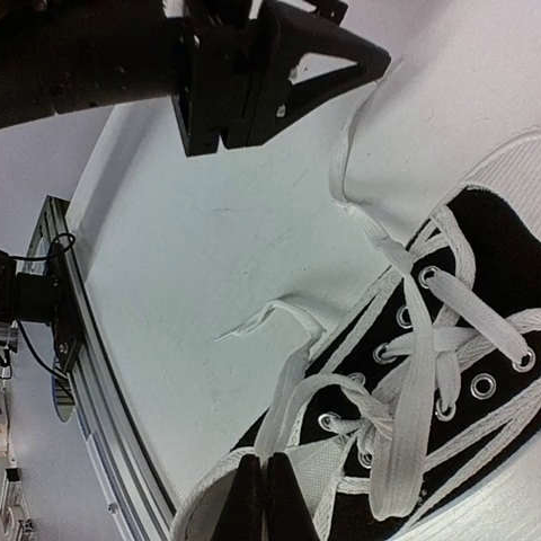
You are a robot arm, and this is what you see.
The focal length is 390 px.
Question: how far to the shoe located at (x=496, y=316) from the fingertips
1) 81 mm
2) 45 mm
Answer: 1) 81 mm

